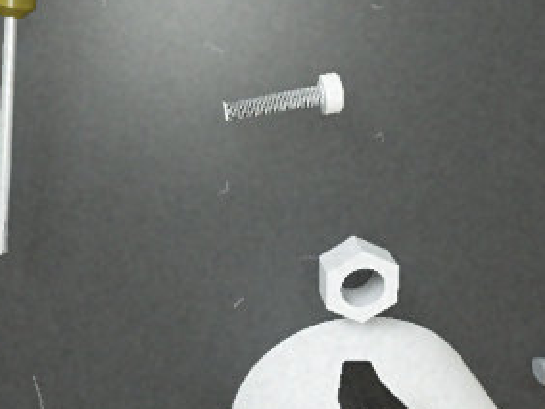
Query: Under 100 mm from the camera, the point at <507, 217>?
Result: Nope.
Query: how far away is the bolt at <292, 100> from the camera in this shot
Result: Approximately 157 mm.
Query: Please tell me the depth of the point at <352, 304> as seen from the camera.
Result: Approximately 179 mm.
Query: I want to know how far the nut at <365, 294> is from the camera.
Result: Approximately 183 mm.
